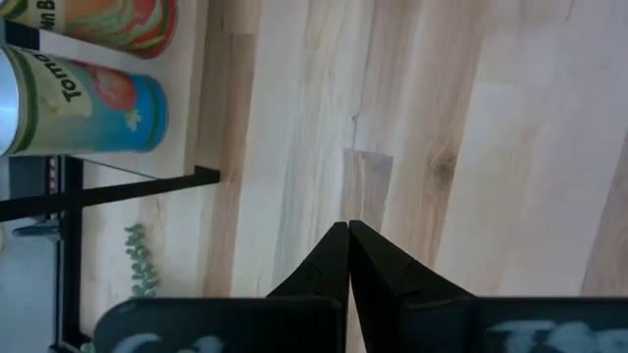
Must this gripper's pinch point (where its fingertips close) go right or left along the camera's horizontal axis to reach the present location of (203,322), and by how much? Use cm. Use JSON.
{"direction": "left", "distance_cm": 2.3}

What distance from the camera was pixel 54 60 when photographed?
19.2cm

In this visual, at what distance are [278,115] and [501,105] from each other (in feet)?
0.548

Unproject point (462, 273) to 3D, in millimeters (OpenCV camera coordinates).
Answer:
(104, 67, 226)

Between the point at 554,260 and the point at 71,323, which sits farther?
the point at 71,323

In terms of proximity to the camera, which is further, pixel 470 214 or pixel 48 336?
pixel 48 336

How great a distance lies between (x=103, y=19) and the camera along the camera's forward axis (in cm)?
20.0

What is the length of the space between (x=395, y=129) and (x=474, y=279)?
0.121m

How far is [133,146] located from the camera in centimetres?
24.5

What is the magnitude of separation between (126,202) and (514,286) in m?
0.376

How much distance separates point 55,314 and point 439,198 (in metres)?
0.466

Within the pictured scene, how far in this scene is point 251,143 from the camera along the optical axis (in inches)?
11.15

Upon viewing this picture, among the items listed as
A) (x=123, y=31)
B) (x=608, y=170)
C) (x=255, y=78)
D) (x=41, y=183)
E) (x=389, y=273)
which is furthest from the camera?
(x=41, y=183)

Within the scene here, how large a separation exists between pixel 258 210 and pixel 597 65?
0.259 metres

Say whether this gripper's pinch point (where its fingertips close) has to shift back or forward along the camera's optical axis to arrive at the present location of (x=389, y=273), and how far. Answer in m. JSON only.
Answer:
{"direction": "back", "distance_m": 0.041}

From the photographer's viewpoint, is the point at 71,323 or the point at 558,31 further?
the point at 71,323

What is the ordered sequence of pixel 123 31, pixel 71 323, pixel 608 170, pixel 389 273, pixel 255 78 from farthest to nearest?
1. pixel 71 323
2. pixel 255 78
3. pixel 123 31
4. pixel 608 170
5. pixel 389 273

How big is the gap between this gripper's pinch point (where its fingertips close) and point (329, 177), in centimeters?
15.0

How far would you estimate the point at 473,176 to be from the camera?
218mm

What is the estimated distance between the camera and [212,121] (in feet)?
0.974

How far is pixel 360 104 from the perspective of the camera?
0.243 meters

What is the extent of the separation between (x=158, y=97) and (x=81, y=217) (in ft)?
0.773

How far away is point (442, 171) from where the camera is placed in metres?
0.226

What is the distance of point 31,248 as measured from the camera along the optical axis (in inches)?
15.17

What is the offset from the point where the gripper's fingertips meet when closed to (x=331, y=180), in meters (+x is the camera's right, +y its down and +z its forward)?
(0.001, -0.018, 0.148)

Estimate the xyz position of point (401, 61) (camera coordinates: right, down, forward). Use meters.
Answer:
(0.061, -0.086, 0.229)

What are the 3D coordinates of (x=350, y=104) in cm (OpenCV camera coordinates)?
(2.6, -5.8, 24.6)
